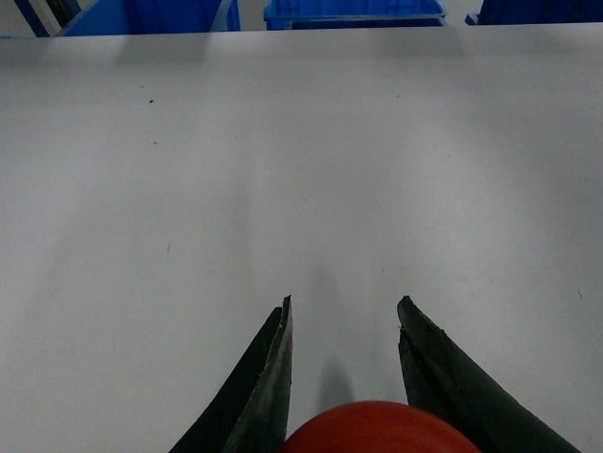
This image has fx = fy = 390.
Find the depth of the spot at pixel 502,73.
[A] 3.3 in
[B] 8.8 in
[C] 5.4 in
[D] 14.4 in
[B] 8.8 in
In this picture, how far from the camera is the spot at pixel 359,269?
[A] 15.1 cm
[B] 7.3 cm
[A] 15.1 cm
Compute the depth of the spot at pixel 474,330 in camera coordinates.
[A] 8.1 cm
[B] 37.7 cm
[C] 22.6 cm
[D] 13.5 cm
[D] 13.5 cm
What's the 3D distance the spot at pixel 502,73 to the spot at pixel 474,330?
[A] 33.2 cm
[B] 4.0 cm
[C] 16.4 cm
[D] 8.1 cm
[C] 16.4 cm
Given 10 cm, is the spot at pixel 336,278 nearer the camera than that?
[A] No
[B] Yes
[A] No
